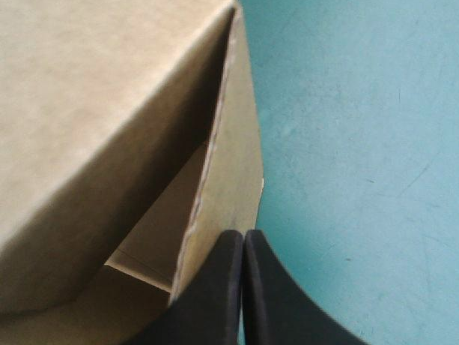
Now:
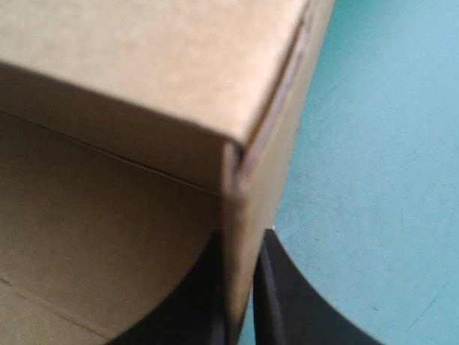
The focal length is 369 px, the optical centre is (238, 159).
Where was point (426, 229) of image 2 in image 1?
[424, 103]
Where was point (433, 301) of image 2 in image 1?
[426, 169]
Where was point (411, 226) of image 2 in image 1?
[409, 102]
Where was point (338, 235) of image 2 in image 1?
[337, 121]
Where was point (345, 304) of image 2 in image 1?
[344, 181]
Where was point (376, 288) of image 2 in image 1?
[372, 164]
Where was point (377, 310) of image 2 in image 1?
[372, 182]
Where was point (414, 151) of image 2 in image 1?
[417, 23]
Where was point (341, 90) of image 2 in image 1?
out of view
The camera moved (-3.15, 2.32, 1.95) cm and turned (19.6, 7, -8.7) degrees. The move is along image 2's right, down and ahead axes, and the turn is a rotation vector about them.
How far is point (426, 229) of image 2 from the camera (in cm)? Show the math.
Same point in image 1: (424, 103)
Lens distortion: small
Without the rotation = (424, 103) rotated by (-19.6, -7, 8.7) degrees = (370, 255)
Parallax in x = 370 - 426 = -56 px
Pixels from centre = 370 - 238 = 132 px
Depth = (focal length * move right - pixels from centre * move ahead) / parallax = (369 * (-3.15) - 132 * 1.95) / (-56) = (-1162.35 - 257.4) / (-56) = -1419.75 / (-56) = 25.4 cm
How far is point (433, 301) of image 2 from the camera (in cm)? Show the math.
Same point in image 1: (426, 169)
Lens distortion: small
Without the rotation = (426, 169) rotated by (-19.6, -7, 8.7) degrees = (371, 324)
Parallax in x = 371 - 433 = -62 px
Pixels from centre = 371 - 238 = 133 px
Depth = (focal length * move right - pixels from centre * move ahead) / parallax = (369 * (-3.15) - 133 * 1.95) / (-62) = (-1162.35 - 259.35) / (-62) = -1421.7 / (-62) = 22.9 cm
